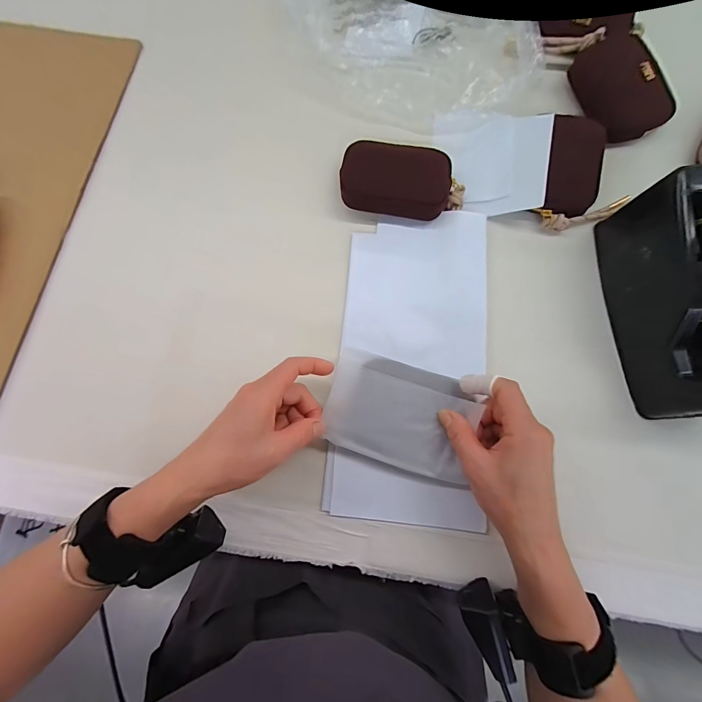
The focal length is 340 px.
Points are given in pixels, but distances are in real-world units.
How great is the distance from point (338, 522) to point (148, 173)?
1.472 feet

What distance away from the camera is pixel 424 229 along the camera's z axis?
364 millimetres

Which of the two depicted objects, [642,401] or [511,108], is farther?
[511,108]

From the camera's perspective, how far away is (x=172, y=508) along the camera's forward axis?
0.23 m

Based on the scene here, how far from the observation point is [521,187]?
1.146 ft

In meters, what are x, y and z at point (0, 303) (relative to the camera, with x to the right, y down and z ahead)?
(-0.379, -0.051, 0.365)

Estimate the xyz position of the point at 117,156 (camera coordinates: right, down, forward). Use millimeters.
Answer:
(-278, -231, 402)

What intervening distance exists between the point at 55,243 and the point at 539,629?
1.901 ft

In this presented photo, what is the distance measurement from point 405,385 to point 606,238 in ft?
0.84

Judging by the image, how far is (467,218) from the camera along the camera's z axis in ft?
1.18

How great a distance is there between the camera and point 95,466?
1.075 feet

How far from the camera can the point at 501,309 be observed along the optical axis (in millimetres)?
358

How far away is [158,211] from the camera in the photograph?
0.41 meters

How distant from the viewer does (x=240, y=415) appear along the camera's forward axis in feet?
0.82

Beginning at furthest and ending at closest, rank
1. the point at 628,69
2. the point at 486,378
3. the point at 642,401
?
1. the point at 628,69
2. the point at 642,401
3. the point at 486,378

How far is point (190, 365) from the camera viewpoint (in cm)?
37.6

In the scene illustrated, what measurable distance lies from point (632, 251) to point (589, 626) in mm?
305

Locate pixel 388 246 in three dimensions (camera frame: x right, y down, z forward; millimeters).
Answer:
(40, -111, 360)

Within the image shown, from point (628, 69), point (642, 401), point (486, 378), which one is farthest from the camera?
point (628, 69)

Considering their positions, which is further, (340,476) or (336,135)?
(336,135)

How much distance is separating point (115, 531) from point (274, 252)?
320 mm

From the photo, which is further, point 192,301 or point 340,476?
point 192,301

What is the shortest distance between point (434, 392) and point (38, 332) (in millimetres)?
415
